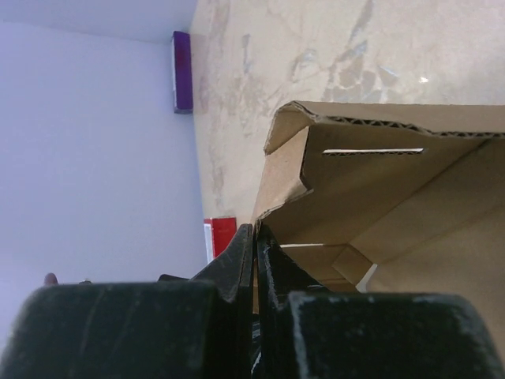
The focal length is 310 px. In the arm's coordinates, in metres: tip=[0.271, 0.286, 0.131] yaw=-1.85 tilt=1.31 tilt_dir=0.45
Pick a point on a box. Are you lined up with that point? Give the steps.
Box: at (421, 211)
Going straight down, the gripper lands at: (369, 223)
Gap right in the picture: about 0.016 m
Gap up in the picture: about 0.008 m
Picture right, in the arm's axes = (cos(yaw), sin(yaw)) = (cos(-1.85), sin(-1.85)) = (-0.276, -0.961)
Picture up, in the arm's axes = (-sin(yaw), cos(yaw)) = (0.961, -0.276)
Move = gap right * picture right + gap up * picture up = 0.016 * (-0.276, -0.961) + 0.008 * (0.961, -0.276) = (0.003, -0.018) m
Goal = tip + move = (0.271, 0.286) + (0.003, -0.018) = (0.274, 0.268) m
Distance to move = sqrt(0.003^2 + (-0.018)^2) = 0.018 m
Lined up (within 0.02 m)? 0.018 < 0.02, so yes
